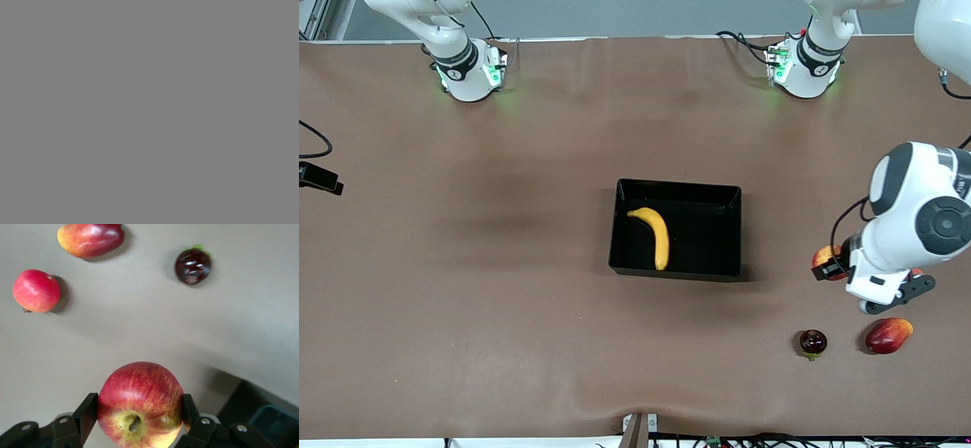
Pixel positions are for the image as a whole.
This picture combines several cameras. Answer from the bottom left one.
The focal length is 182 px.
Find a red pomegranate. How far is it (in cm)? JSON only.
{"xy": [36, 290], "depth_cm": 32.0}
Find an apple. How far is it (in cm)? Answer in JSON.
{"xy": [140, 403], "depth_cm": 12.5}
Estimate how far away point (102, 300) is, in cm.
37.5
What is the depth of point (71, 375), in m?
0.425
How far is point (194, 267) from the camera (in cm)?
29.2
